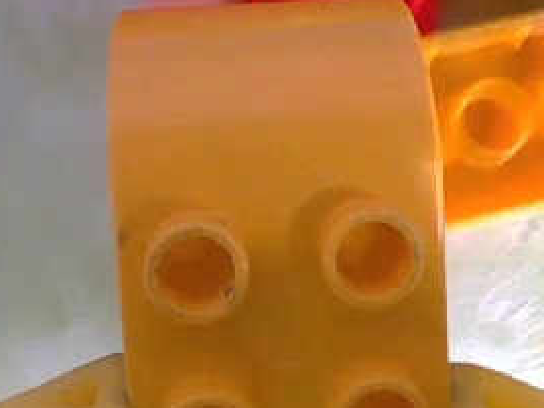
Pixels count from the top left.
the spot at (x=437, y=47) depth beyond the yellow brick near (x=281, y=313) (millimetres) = 50
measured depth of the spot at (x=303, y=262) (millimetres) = 77
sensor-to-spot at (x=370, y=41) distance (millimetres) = 79
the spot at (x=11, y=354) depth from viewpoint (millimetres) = 153
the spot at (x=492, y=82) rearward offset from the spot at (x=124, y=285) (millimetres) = 54
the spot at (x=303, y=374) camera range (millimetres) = 79
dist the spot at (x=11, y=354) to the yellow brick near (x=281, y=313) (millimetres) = 91
